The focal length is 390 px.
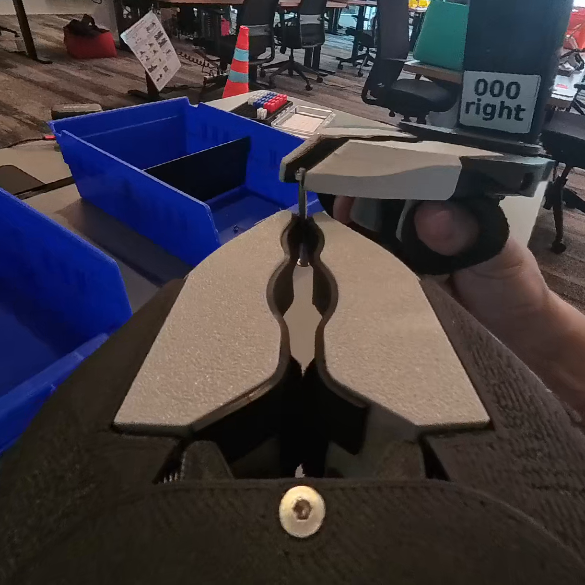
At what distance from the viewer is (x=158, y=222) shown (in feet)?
1.389

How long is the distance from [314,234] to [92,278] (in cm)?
24.3

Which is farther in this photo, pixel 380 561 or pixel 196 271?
pixel 196 271

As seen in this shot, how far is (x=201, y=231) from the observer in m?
0.377

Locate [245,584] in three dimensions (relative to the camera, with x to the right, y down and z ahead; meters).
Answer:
(-0.005, 0.032, 0.048)

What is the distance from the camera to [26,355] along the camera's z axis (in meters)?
0.336

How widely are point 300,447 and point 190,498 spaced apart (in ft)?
0.793

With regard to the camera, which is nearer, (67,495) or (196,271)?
(67,495)

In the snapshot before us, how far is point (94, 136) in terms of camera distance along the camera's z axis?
0.502 meters

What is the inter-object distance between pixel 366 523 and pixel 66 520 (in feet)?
0.131

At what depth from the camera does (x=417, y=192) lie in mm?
127

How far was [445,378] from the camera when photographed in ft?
0.238

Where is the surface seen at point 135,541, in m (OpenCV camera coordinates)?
(-0.019, 0.029, 0.052)

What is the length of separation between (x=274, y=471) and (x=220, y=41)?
337.3cm

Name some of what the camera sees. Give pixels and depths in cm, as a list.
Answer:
- bench [124,239]: 46.7 cm
- divided blue bin [124,179]: 41.5 cm

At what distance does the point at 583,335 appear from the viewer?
0.267m

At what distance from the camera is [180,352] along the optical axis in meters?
0.079
